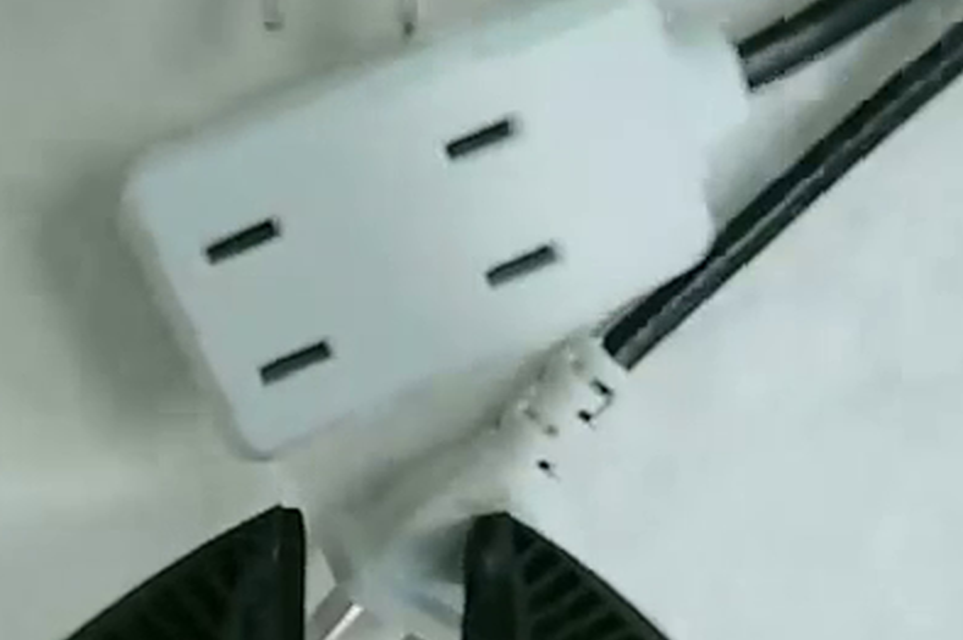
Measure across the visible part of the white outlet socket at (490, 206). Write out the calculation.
Real size ≈ 5.6 cm
Opposite edges: (169, 317), (744, 119)
Size in the image = sqrt((744 - 169)^2 + (317 - 119)^2) = 608 px
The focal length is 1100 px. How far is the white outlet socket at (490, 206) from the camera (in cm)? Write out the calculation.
Distance = focal length * real size / size in the image = 1100 * 5.6 / 608 = 10.1 cm
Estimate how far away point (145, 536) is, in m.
0.13
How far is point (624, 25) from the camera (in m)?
0.09
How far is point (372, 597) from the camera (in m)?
0.13
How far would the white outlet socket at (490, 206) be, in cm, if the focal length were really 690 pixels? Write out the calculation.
Distance = focal length * real size / size in the image = 690 * 5.6 / 608 = 6.4 cm
